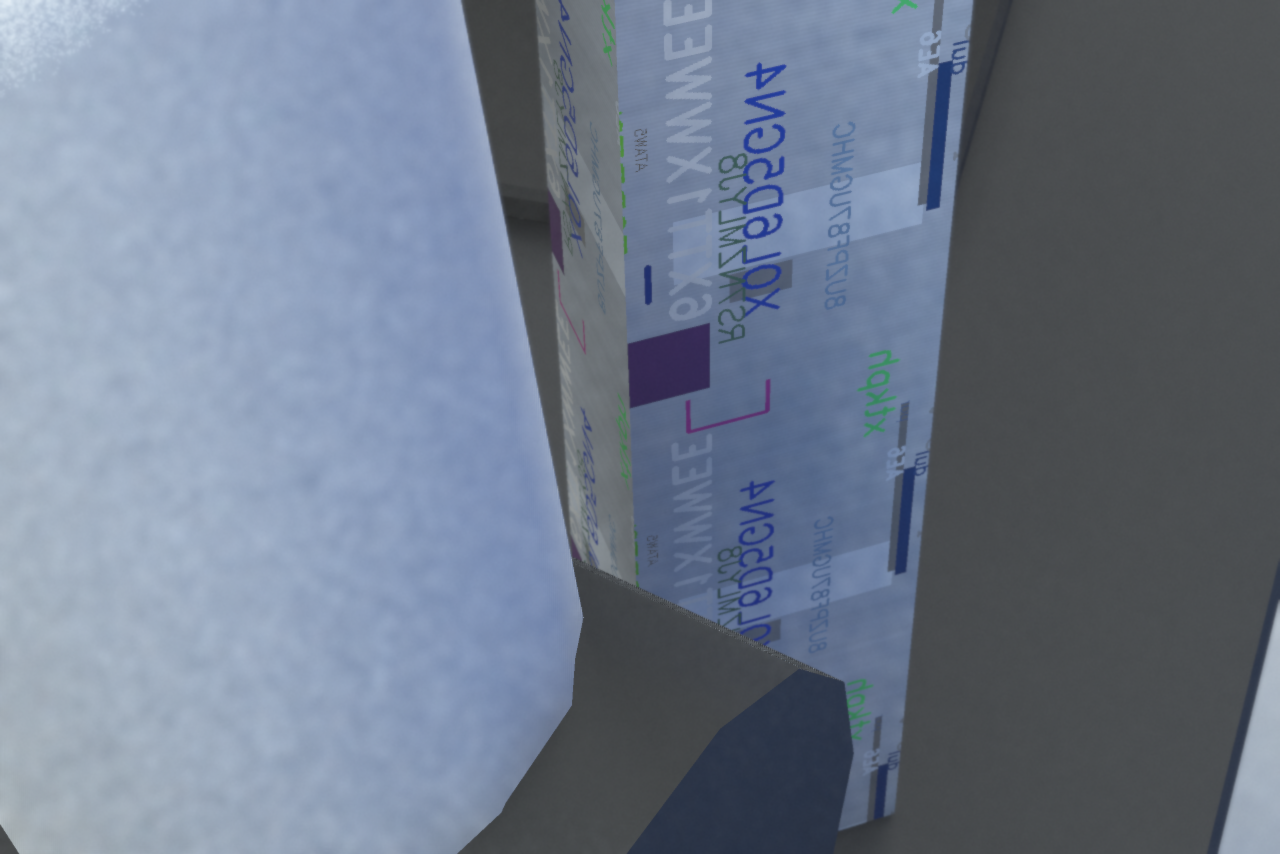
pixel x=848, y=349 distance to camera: 32.3 centimeters
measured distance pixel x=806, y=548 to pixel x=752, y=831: 9.1 centimeters
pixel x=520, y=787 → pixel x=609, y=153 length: 9.1 centimeters
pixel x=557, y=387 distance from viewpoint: 49.4 centimeters
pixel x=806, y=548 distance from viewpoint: 35.1 centimeters
